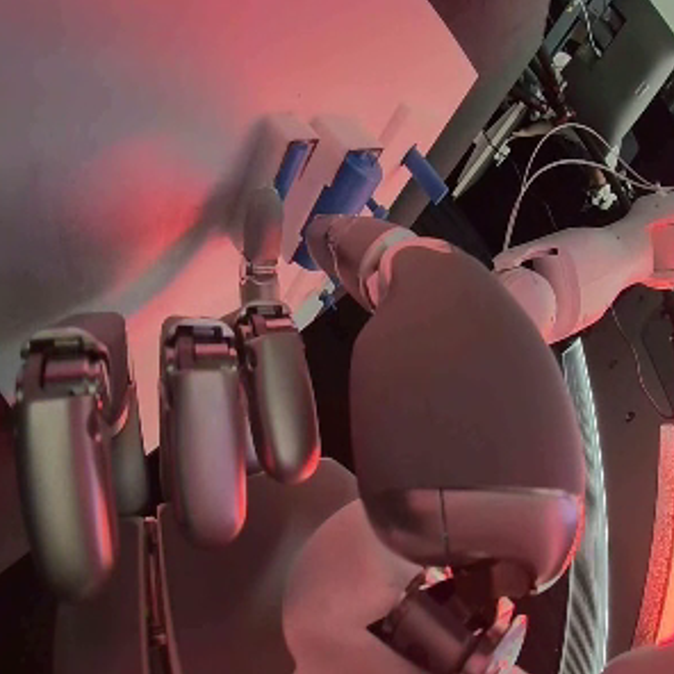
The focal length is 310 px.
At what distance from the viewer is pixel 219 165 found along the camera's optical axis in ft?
0.323

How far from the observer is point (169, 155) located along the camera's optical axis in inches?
3.06

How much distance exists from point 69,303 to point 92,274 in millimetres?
13

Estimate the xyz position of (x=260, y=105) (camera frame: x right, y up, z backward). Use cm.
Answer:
(-2.6, 6.5, -9.3)

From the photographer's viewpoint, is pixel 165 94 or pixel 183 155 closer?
pixel 165 94

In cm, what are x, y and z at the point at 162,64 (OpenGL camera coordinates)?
(-4.3, 5.3, -5.5)

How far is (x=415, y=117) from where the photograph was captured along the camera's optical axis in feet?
0.643

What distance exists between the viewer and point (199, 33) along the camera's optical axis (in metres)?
0.056

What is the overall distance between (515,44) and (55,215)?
50.8cm

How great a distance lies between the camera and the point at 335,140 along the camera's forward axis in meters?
0.120

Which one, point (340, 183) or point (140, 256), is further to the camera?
point (340, 183)

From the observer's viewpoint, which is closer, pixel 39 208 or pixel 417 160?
pixel 39 208

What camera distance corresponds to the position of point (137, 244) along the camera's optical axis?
9.2 cm

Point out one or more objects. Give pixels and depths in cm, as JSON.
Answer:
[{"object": "board", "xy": [71, 83], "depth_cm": 4.0}]

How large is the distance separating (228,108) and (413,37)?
0.113m

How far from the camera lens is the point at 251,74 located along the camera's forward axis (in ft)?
0.260

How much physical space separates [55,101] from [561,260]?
0.434m

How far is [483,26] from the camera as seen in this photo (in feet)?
0.632
